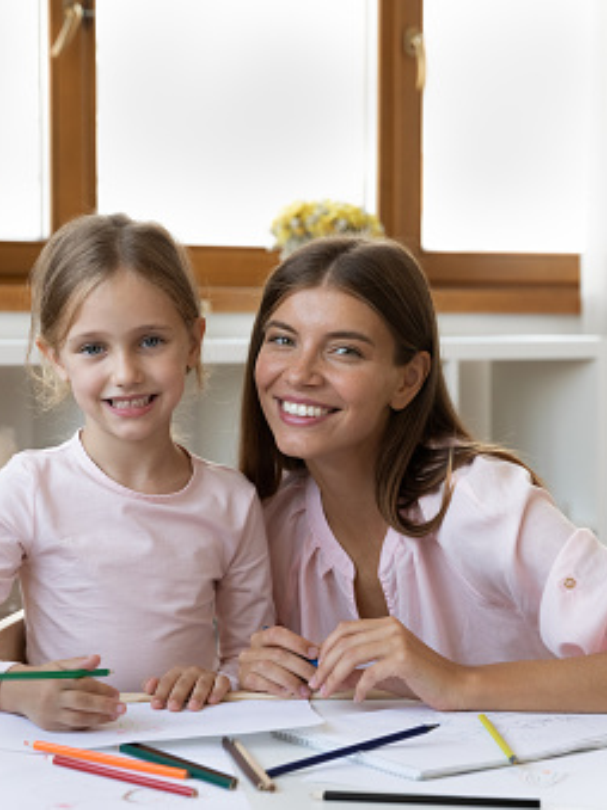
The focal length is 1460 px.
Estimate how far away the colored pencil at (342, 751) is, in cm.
108.6
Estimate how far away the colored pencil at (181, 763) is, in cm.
105.2
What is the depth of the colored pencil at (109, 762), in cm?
105.5
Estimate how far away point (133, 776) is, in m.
1.026
